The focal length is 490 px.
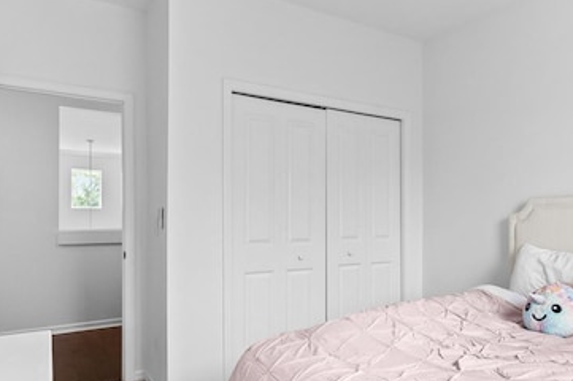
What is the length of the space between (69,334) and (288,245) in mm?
2953

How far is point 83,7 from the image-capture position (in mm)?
3583

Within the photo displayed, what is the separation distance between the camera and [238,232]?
3.28 m

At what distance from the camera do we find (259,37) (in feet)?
11.2

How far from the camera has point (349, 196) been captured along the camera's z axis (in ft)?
12.3

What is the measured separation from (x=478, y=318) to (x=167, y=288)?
5.96 feet

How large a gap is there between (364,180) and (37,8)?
2.45 m

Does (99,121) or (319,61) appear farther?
(99,121)

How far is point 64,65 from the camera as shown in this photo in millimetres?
3515

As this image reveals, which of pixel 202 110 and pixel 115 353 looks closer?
pixel 202 110

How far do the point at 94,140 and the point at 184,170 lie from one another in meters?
3.17

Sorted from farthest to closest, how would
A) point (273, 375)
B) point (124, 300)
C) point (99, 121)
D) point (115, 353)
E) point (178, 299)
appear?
point (99, 121)
point (115, 353)
point (124, 300)
point (178, 299)
point (273, 375)

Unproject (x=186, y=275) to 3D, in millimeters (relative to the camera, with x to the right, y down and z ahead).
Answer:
(-591, 526, 3078)

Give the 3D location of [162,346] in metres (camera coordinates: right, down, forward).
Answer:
(-0.74, 0.97, 3.09)

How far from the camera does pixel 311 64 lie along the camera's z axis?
11.8ft

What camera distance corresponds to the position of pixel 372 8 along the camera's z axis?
350 cm

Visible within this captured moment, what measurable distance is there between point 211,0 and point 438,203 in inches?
86.0

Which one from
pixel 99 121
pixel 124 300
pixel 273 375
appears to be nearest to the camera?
pixel 273 375

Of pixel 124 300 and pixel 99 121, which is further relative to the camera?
pixel 99 121

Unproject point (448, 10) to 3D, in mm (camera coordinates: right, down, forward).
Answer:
(1165, -1285, 3417)

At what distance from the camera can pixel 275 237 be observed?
341cm

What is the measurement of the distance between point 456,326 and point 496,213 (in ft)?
4.88

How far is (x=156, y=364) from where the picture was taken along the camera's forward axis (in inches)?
128
